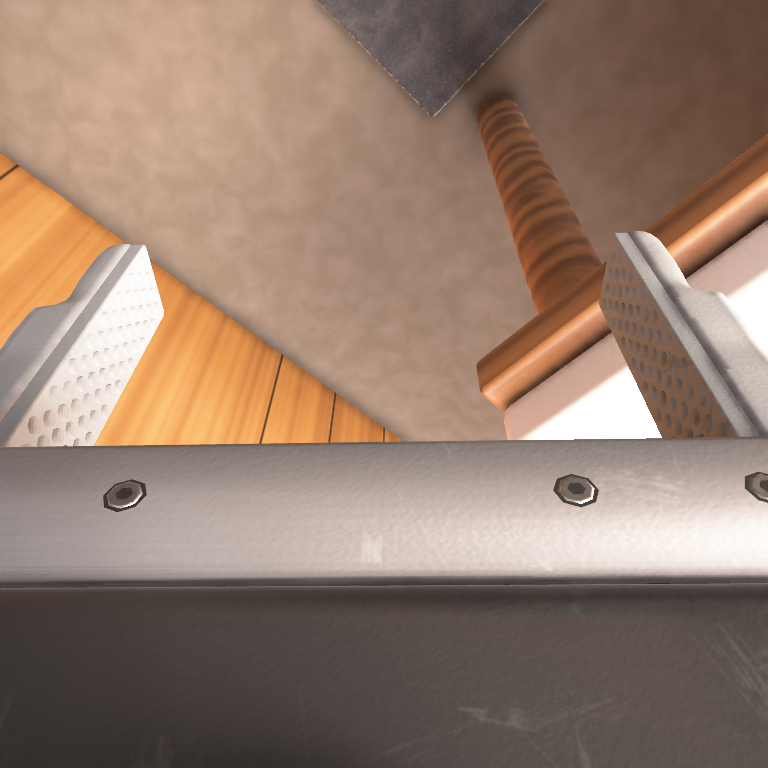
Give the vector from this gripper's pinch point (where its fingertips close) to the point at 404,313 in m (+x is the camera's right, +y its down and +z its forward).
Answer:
(0.041, -0.109, 1.100)

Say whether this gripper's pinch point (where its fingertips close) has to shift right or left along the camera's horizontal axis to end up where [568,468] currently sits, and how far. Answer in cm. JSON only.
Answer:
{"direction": "right", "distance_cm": 2.3}

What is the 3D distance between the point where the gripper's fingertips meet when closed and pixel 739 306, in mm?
295

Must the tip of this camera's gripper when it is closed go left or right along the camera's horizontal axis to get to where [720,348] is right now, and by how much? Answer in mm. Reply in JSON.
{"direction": "right", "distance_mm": 60}

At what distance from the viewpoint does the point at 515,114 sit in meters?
0.938

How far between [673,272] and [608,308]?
21 millimetres

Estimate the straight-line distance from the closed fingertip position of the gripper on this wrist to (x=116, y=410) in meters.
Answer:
0.861

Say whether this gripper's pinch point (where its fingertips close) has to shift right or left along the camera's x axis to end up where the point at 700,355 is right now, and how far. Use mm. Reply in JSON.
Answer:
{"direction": "right", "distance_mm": 57}

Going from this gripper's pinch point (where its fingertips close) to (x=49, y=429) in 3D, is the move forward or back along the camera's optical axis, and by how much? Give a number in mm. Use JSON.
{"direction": "back", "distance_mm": 48}

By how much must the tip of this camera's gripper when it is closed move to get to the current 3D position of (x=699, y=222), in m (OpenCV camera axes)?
(0.196, -0.073, 0.241)

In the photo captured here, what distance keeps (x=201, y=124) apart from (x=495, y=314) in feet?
2.034

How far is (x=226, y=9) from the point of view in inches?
37.54

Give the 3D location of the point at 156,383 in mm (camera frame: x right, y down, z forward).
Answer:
(-356, -1, 1019)

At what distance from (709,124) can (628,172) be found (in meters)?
0.135

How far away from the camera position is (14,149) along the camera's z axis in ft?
3.559

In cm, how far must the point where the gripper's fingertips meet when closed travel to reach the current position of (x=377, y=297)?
108.9

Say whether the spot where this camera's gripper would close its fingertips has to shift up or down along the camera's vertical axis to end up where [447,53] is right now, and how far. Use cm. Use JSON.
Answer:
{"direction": "up", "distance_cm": 46.3}

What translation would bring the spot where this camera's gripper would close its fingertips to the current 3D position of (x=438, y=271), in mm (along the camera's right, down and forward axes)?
(102, -181, 1044)

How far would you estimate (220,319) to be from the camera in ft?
4.065

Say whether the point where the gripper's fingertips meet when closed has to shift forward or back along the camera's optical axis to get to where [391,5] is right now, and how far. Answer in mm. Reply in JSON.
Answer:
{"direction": "forward", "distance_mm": 769}
